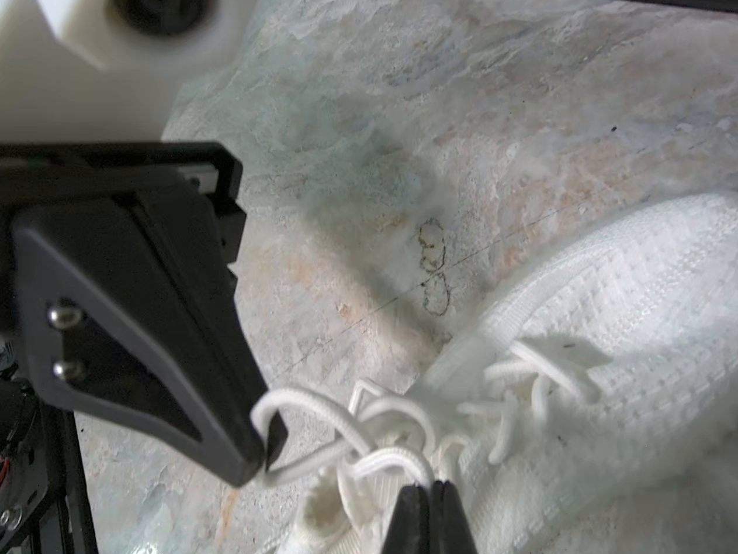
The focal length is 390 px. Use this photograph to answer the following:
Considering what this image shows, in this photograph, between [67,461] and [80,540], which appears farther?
[67,461]

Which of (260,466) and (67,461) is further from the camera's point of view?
(67,461)

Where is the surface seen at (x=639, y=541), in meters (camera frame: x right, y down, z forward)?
(0.098, 0.089, 0.130)

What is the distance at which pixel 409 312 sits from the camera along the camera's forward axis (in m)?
0.221

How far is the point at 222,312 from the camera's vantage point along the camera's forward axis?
0.398 ft

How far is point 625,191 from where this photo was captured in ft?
0.584

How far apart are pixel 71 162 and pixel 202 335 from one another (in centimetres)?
5.8

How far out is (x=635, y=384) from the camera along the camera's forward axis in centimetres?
11.6

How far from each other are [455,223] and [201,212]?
0.139m

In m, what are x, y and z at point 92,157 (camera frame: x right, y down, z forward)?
(-0.081, -0.033, 0.129)

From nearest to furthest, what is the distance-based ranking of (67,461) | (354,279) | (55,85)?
(55,85)
(354,279)
(67,461)

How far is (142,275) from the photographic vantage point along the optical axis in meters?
0.115

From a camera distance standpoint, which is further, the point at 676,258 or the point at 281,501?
the point at 281,501

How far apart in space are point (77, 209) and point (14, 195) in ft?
0.038

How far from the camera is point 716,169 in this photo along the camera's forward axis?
159 mm

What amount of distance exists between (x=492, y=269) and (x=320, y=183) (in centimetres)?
15.9

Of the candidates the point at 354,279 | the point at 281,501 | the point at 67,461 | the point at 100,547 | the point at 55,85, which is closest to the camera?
the point at 55,85

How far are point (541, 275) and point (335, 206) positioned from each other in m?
0.167

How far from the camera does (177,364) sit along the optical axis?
0.108m

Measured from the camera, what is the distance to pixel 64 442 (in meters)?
0.349

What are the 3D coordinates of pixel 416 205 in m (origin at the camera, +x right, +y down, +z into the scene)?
(0.032, -0.042, 0.248)

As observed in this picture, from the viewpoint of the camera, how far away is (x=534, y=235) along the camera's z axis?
7.71 inches

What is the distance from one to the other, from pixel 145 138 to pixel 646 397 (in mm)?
181
